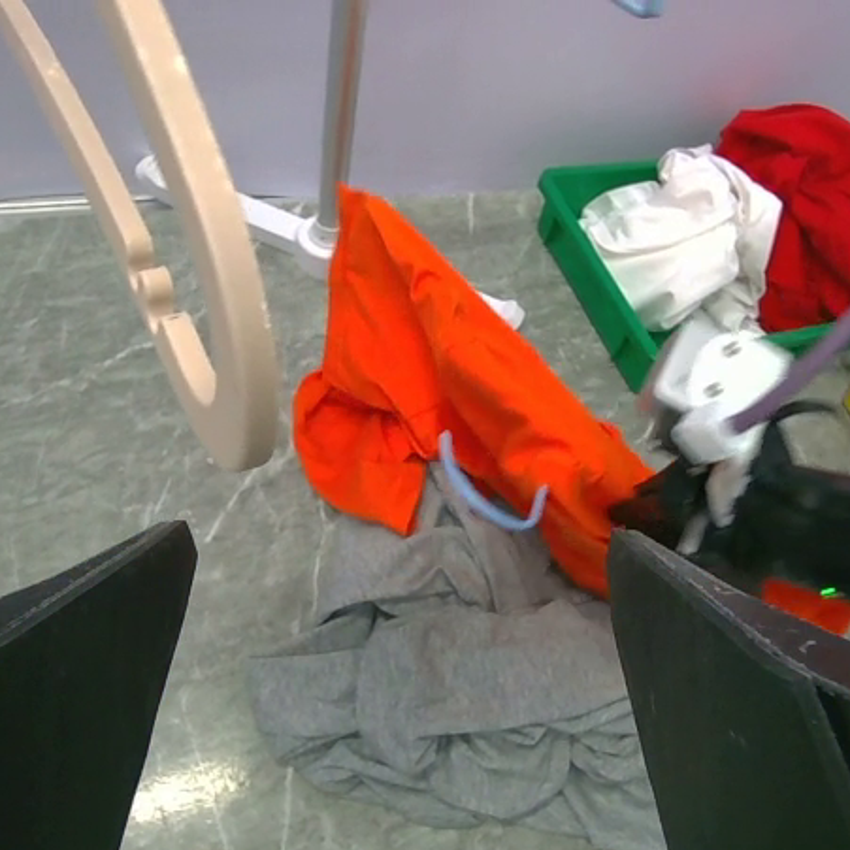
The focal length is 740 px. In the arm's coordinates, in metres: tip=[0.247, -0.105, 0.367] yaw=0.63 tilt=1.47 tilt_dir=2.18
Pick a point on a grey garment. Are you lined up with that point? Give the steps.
Grey garment: pixel (453, 692)
Going straight down, the gripper lands at: (299, 806)
Error right in the picture ~ 0.077 m
Error up in the picture ~ 0.054 m
Picture right, in the arm's axes = (cos(yaw), sin(yaw)) = (cos(0.63), sin(0.63)) = (0.808, 0.589)
Picture up, in the arm's axes = (-sin(yaw), cos(yaw)) = (-0.589, 0.808)
Move = error right * picture right + error up * picture up = 0.077 * (0.808, 0.589) + 0.054 * (-0.589, 0.808) = (0.030, 0.089) m
Target = tip + move = (0.247, -0.105) + (0.030, 0.089) = (0.277, -0.016) m
Length of the move = sqrt(0.030**2 + 0.089**2) = 0.094 m
Lined up (within 0.02 m)? 0.094 >= 0.02, so no
